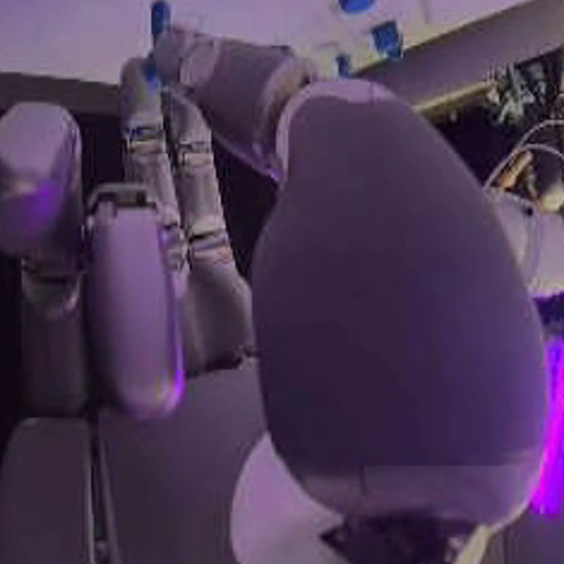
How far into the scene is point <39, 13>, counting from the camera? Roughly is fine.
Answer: It's 10 centimeters away.
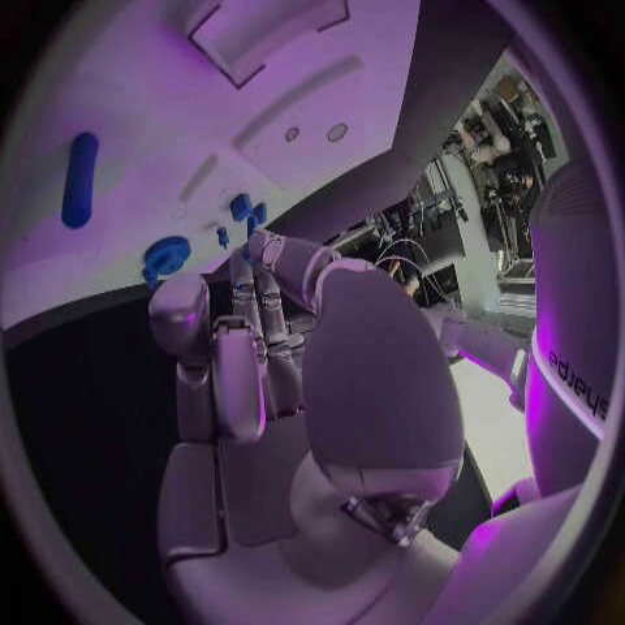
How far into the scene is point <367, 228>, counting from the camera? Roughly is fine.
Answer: It's 166 centimeters away.
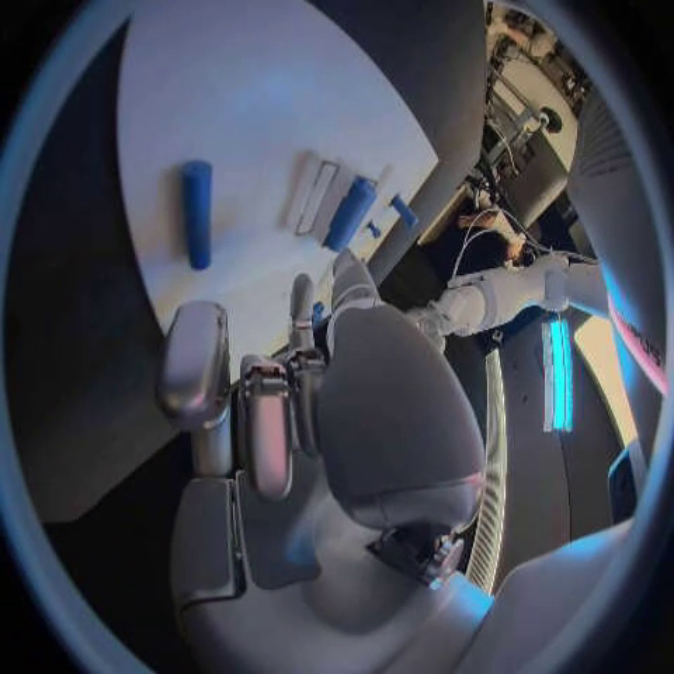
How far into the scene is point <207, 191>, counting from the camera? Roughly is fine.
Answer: It's 6 centimeters away.
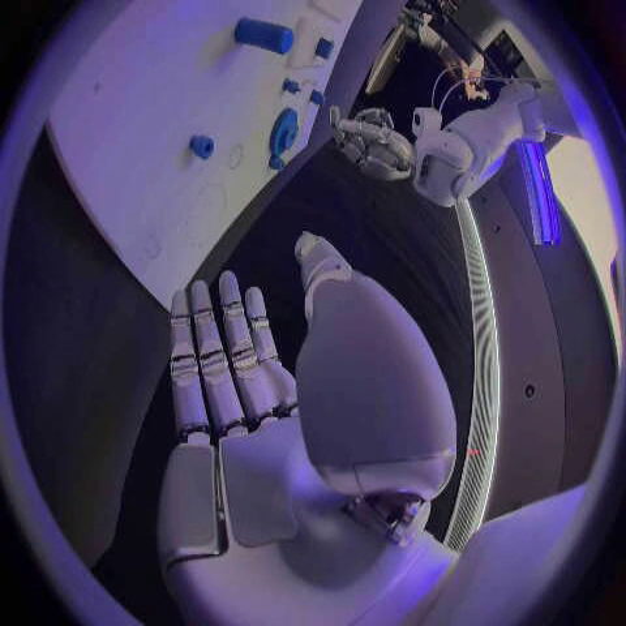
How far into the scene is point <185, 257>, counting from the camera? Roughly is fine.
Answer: It's 16 centimeters away.
